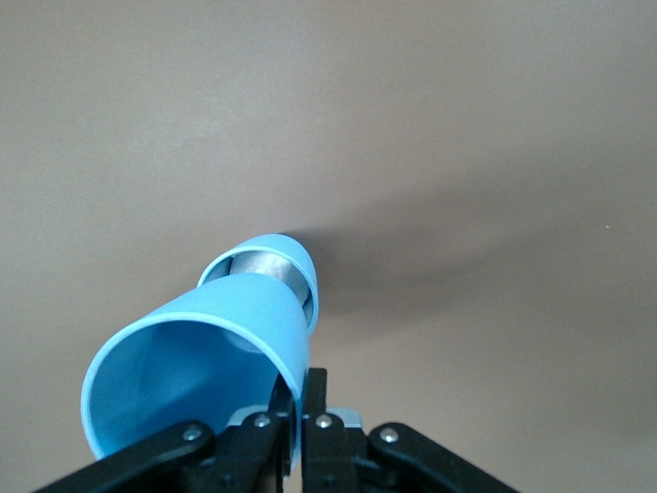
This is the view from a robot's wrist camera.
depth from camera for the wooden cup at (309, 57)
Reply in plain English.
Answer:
I don't see any wooden cup in this image.
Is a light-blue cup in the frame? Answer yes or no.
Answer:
Yes.
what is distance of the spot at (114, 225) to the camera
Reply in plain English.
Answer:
The distance from the camera to the spot at (114, 225) is 34.9 cm.
